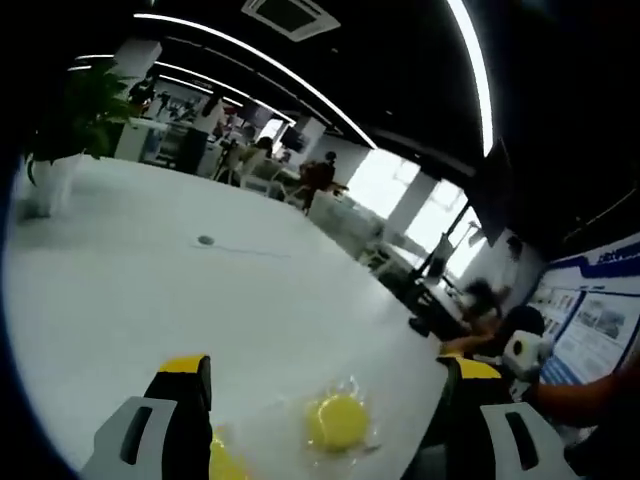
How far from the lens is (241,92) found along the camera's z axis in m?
4.211

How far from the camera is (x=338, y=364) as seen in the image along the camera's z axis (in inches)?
13.80

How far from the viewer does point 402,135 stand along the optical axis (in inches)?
149.45

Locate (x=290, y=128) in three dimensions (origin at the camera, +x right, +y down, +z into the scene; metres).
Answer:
(-0.668, -2.195, 2.985)

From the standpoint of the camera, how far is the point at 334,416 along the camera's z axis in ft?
0.671

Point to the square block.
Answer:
(225, 462)

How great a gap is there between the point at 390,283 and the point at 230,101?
646.7 centimetres

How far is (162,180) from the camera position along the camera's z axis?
541 mm

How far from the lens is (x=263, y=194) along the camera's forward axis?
271.1 centimetres

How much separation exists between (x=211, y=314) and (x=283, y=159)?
12.156 feet

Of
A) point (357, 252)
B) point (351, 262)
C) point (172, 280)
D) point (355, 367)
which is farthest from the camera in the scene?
point (357, 252)

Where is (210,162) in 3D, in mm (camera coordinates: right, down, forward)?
(-1674, -1366, 2375)

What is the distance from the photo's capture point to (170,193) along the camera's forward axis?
0.507m

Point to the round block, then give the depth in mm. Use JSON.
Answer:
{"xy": [337, 423], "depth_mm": 196}

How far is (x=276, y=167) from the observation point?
8.336 ft

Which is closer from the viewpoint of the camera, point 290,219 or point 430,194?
point 290,219

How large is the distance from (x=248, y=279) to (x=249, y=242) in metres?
0.177

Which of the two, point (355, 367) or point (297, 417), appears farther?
point (355, 367)

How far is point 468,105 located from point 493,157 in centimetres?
226.3

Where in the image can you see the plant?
(60, 109)
